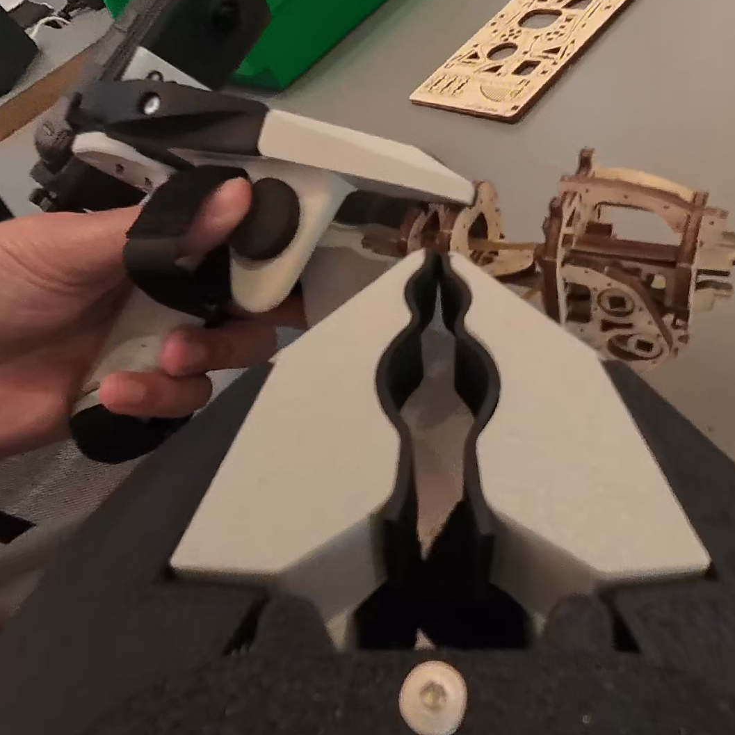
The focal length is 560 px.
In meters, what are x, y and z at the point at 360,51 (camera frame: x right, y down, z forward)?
(-0.003, -0.257, 0.431)

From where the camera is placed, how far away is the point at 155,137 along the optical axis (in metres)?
0.181

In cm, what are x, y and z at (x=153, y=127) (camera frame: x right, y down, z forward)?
(-6.4, -7.5, 17.6)

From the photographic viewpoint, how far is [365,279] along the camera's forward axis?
207 millimetres

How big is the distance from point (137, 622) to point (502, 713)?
1.54 inches

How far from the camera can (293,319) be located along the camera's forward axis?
227 millimetres

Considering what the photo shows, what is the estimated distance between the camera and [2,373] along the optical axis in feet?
0.681

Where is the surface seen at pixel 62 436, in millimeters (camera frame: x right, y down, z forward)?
(-107, 22, 223)

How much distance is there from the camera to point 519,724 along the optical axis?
0.050 metres

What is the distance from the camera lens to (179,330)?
0.206m

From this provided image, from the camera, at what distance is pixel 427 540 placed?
20.2 cm

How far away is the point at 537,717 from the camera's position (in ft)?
0.164

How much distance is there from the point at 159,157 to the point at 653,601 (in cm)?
19.1

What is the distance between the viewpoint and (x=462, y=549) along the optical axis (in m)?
0.195
